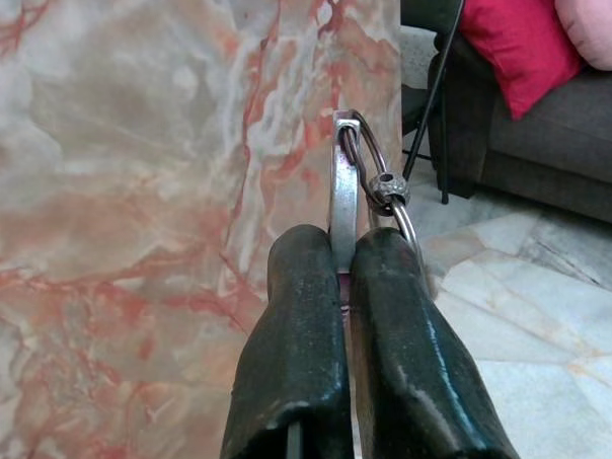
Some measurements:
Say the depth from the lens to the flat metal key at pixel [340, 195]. 0.093 m
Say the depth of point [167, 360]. 0.455 m
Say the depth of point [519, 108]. 1.058 m
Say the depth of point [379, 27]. 0.564 m
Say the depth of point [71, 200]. 0.326 m
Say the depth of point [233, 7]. 0.382 m
